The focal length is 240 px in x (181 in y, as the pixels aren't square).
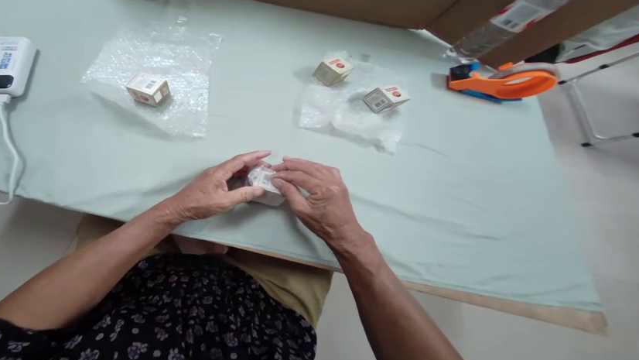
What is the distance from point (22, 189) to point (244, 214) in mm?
309

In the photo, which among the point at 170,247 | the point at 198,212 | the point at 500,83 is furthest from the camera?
the point at 500,83

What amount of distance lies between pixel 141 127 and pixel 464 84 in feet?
2.109

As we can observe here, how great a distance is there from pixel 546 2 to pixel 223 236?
72.9 cm

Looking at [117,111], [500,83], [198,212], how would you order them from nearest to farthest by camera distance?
[198,212] < [117,111] < [500,83]

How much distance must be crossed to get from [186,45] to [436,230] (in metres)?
0.596

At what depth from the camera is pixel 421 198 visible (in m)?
0.487

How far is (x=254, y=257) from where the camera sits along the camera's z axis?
467 millimetres

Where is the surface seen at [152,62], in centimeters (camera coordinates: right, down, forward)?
(-28.3, -27.6, 33.1)

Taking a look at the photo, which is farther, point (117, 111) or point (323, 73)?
point (323, 73)

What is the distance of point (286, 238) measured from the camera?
364 millimetres

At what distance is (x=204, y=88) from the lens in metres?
0.362

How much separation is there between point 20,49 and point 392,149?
0.660 meters

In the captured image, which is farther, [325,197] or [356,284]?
[356,284]

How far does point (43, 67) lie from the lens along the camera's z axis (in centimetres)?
24.9

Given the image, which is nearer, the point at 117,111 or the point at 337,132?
the point at 117,111

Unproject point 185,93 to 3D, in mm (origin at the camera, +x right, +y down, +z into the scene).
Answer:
(-217, -192, 345)

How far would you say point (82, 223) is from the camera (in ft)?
1.160

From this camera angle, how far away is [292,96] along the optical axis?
43.8 cm

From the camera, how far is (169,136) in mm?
316

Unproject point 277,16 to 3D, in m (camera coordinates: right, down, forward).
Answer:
(-0.080, -0.488, 0.493)

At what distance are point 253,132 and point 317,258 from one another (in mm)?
258

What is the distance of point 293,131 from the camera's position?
41.8 centimetres
